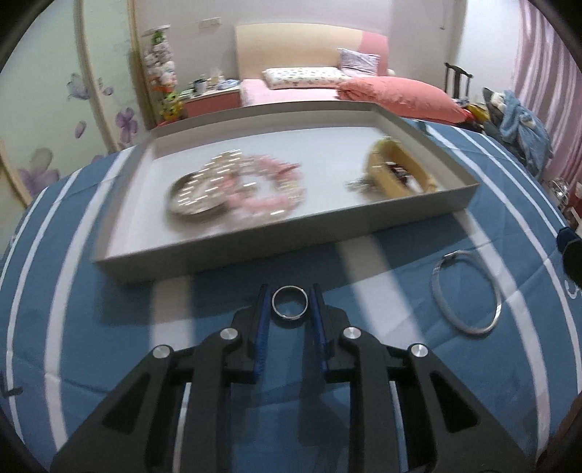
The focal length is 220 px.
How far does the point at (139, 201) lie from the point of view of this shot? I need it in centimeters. Approx. 18.0 centimeters
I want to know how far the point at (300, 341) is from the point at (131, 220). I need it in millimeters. Approx. 170 millimeters
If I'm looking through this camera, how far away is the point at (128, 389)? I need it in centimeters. Approx. 4.3 centimeters
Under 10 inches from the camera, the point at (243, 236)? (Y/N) Y
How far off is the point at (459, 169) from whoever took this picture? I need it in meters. Approx. 0.176 meters
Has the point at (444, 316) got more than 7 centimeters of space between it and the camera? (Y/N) Y
